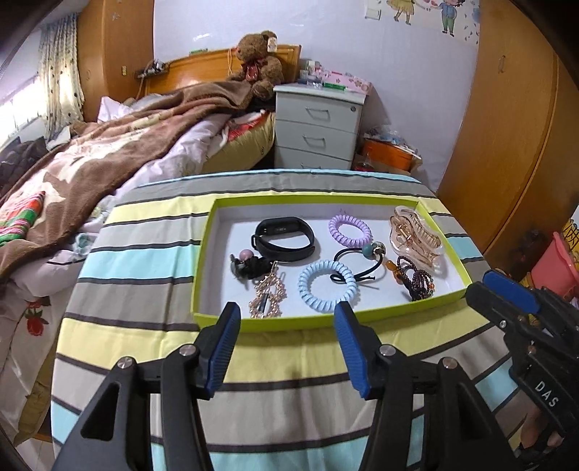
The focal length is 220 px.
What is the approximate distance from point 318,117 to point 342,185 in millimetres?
693

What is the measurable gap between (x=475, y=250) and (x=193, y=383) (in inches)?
15.51

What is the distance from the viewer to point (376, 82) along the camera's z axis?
3.126 ft

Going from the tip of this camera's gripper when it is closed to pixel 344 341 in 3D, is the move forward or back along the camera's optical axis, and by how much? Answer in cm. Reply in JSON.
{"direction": "back", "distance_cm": 3.2}

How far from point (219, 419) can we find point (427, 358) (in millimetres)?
187

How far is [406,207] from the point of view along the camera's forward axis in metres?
0.279

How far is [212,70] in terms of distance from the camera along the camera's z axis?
1150 millimetres

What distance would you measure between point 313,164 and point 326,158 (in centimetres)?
7.5

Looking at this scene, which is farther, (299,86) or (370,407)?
(299,86)

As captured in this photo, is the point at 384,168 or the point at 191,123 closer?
the point at 191,123

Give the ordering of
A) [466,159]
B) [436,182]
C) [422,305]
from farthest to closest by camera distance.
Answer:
1. [436,182]
2. [466,159]
3. [422,305]

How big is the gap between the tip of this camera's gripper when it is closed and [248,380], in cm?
7.4

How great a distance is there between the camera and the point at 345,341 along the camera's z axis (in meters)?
0.097

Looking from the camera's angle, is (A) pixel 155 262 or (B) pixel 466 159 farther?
(B) pixel 466 159

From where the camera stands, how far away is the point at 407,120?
1.037 meters

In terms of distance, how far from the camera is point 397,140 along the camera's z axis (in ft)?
3.537

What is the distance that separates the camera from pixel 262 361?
16.0 cm

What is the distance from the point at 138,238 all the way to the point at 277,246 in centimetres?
18.3

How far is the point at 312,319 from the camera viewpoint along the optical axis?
158mm

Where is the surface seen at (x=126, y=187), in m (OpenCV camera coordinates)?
(-0.388, -0.151, 0.423)

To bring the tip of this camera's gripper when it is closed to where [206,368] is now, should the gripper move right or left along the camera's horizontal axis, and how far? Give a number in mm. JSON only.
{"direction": "left", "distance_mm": 29}

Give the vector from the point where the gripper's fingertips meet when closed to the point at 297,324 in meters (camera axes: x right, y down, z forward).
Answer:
(0.009, 0.023, 0.034)

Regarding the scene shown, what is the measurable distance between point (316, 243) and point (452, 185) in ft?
4.001

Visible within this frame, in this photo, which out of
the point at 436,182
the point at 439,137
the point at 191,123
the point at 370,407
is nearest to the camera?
the point at 370,407

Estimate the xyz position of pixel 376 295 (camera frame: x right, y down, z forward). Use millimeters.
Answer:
(90, 46, 205)

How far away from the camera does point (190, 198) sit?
0.990 ft

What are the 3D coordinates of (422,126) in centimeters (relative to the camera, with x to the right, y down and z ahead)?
(82.8, -74.7, 101.8)
